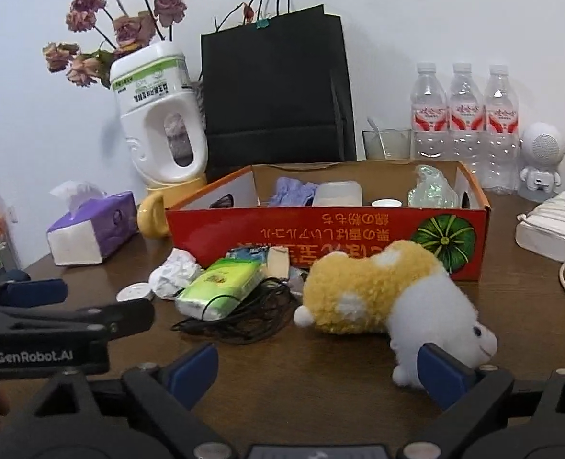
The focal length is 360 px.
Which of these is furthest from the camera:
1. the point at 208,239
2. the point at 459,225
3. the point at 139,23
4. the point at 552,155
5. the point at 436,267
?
the point at 139,23

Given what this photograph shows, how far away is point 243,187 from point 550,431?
0.523m

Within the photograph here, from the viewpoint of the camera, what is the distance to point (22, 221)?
1356 mm

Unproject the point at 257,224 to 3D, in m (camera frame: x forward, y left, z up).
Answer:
(0.342, 0.024, 0.005)

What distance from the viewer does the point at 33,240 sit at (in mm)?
1365

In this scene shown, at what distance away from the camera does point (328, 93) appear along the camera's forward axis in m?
0.525

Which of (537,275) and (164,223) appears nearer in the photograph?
(537,275)

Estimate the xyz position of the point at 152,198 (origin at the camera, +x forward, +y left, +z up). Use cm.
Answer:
(48.0, 18.5, 4.6)

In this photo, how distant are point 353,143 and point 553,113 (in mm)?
383

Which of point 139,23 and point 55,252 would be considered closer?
point 55,252

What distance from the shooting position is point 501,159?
51.1 cm

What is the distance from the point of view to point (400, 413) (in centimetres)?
17.4

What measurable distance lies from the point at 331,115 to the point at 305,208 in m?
0.275

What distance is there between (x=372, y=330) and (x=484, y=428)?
0.574ft

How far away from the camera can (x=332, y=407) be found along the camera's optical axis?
190mm

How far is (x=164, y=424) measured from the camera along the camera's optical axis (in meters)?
0.062

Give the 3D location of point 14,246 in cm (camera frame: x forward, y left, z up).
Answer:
(150.7, 144.1, -4.9)

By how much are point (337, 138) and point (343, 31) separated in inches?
8.95

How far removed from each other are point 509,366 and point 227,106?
1.918 feet

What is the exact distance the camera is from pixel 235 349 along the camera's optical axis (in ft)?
0.836

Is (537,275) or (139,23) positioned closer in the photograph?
(537,275)

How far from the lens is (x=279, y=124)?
0.583 m

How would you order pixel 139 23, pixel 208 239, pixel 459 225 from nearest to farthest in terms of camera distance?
pixel 459 225 < pixel 208 239 < pixel 139 23
